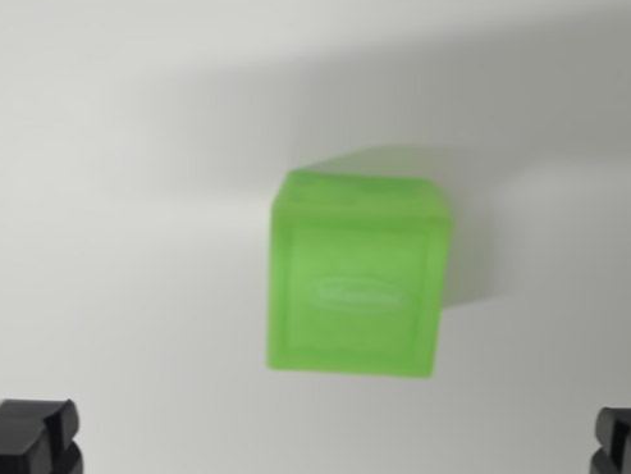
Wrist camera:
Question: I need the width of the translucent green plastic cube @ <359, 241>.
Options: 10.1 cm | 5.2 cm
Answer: 5.2 cm

